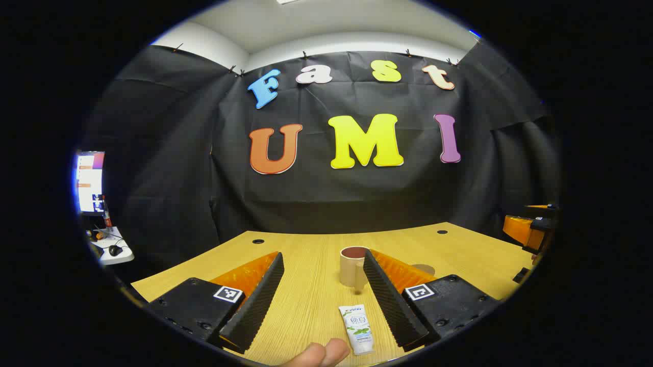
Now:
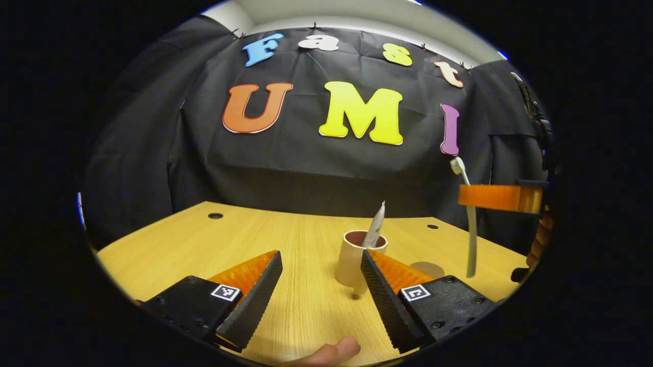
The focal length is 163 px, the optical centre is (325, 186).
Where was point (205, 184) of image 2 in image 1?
[245, 217]
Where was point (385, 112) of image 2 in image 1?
[384, 138]
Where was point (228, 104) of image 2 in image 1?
[252, 149]
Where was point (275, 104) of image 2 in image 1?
[291, 145]
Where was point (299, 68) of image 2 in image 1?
[303, 106]
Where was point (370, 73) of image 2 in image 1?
[365, 99]
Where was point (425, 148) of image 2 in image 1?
[426, 162]
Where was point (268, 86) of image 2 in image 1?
[282, 129]
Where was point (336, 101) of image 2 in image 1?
[341, 135]
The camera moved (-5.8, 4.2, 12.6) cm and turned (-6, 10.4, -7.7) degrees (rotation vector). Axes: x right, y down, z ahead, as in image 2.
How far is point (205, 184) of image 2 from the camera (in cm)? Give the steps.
In image 1: (245, 217)
Lens distortion: too large to triangulate
Depth: about 48.5 cm
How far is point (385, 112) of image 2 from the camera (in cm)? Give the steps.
In image 1: (384, 138)
Lens distortion: too large to triangulate
Depth: about 54.4 cm
